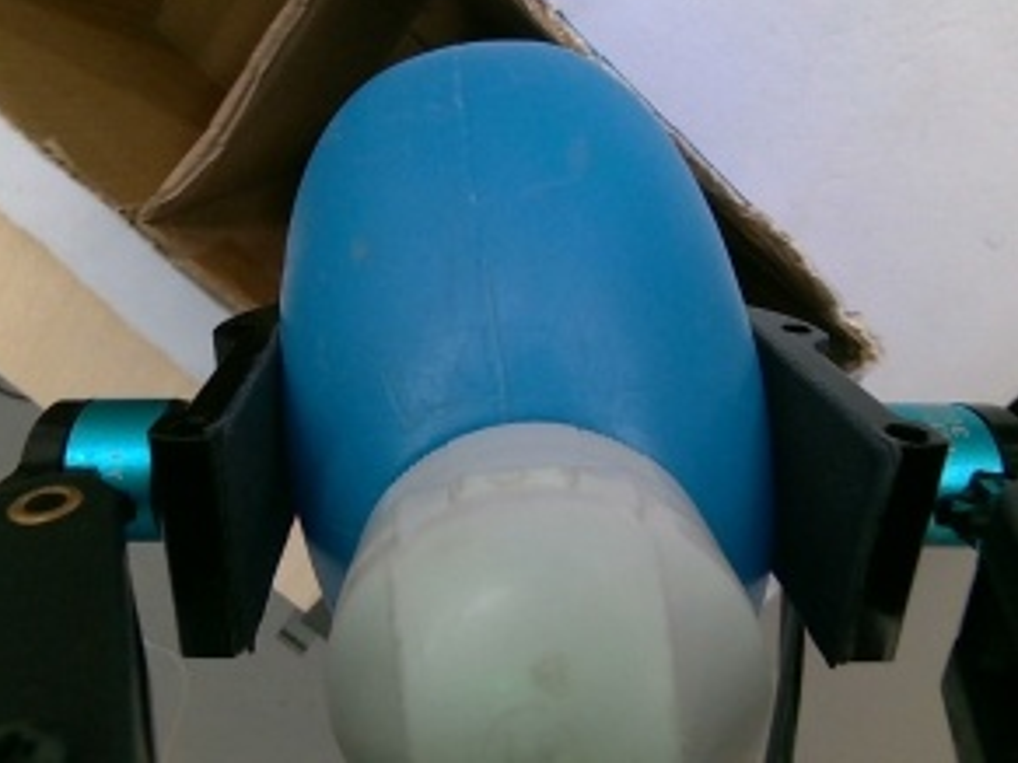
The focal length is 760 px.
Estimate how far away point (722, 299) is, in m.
0.09
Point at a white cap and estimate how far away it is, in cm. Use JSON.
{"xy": [543, 631], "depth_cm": 5.5}
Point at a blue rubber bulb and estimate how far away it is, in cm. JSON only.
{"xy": [509, 292], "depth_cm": 8.3}
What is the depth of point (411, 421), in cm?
8.1
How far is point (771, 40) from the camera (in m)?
0.30
